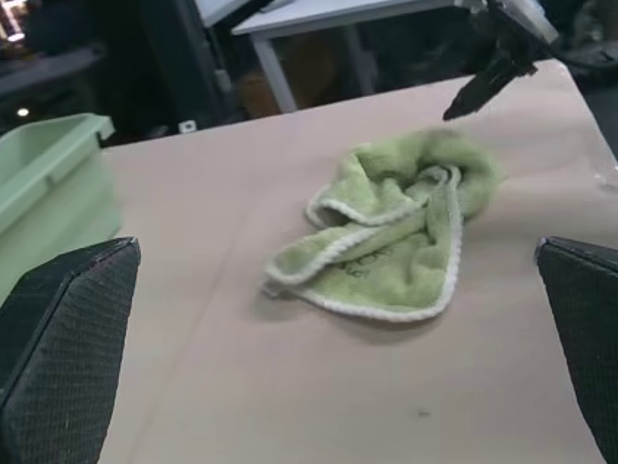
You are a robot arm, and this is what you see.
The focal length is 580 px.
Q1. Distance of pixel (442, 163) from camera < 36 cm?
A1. no

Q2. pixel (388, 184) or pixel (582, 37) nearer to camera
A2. pixel (582, 37)

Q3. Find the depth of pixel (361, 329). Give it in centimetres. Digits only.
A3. 43.8

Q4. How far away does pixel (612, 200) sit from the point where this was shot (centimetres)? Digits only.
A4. 48.2

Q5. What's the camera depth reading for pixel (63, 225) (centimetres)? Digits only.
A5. 58.0

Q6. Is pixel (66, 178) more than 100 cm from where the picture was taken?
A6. no

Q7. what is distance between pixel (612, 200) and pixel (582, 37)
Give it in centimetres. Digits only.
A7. 13.3

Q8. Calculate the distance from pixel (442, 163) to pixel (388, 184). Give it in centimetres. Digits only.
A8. 5.3

